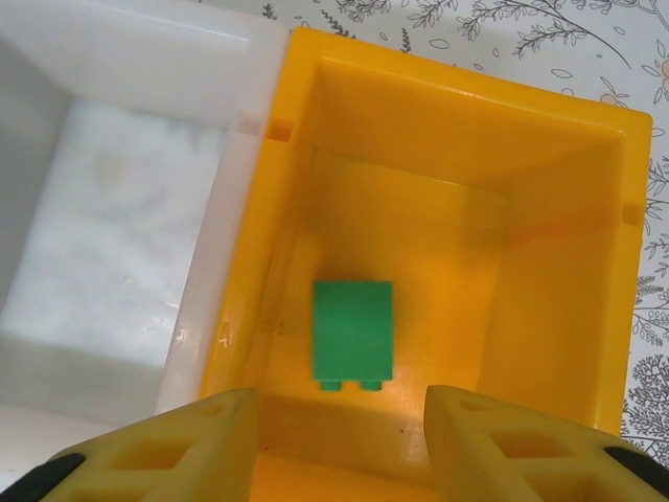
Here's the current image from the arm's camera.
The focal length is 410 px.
<question>Gripper stays still; the yellow bin at (x=585, y=261) moves. Left or right in the image to align?</question>
<answer>left</answer>
<question>Someone wants to drag the yellow bin at (x=585, y=261) to the green lego at (x=355, y=334). Do they drag it right or left in the picture?</question>
<answer>left</answer>
